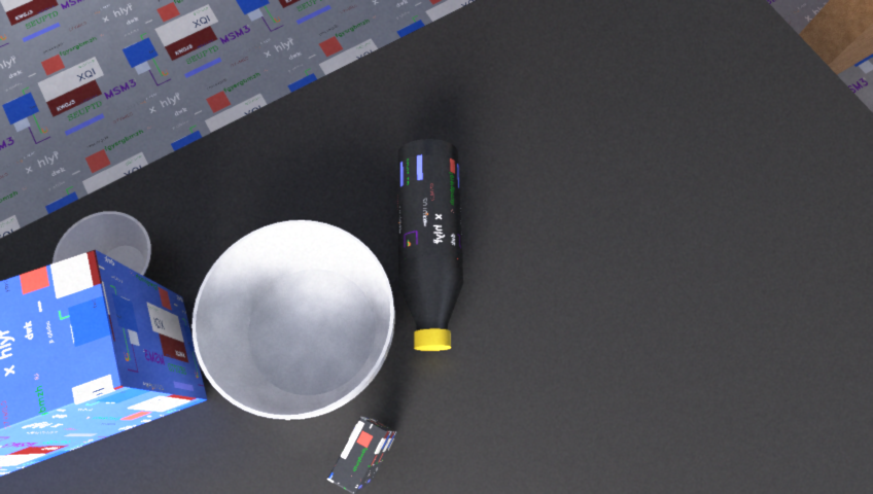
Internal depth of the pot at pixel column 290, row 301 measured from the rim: 3 in
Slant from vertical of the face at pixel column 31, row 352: 90°
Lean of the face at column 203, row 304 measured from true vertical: 3°
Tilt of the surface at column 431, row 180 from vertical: 84°
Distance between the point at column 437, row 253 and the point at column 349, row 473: 7 in
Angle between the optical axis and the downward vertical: 18°
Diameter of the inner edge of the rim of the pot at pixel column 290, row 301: 6 in
